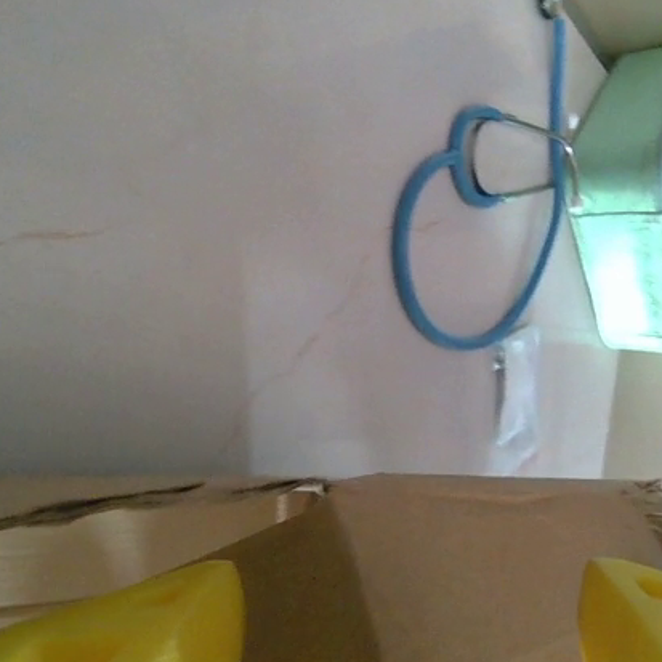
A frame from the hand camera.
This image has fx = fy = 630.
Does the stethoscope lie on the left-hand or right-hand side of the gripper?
right
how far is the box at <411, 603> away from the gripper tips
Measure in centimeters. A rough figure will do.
4
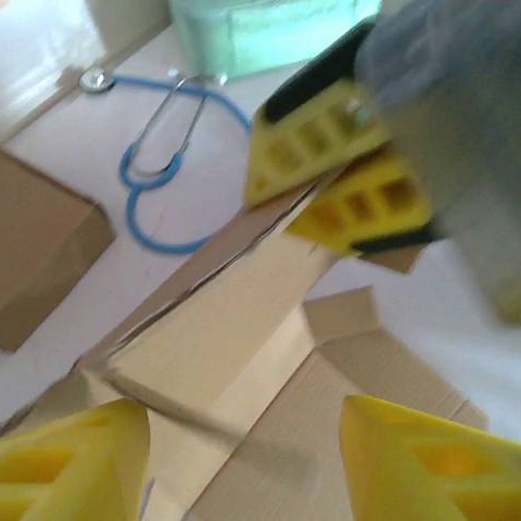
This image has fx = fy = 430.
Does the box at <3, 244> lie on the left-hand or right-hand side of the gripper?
left
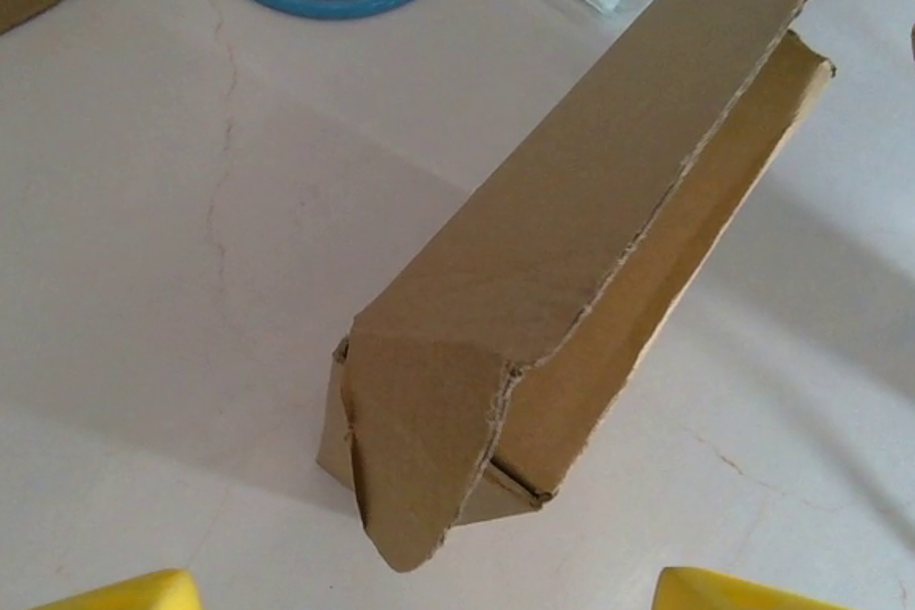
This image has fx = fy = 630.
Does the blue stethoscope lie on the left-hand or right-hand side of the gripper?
left
